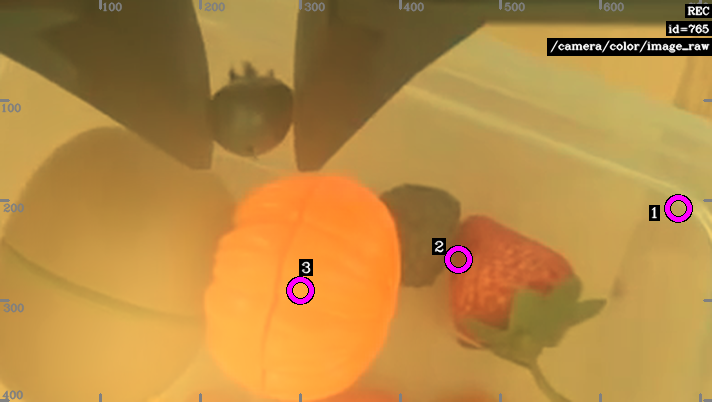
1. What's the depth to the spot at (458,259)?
Estimated at 15.5 centimetres.
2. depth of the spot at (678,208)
Somewhere near 18.0 centimetres.
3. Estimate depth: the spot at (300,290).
12.2 centimetres.
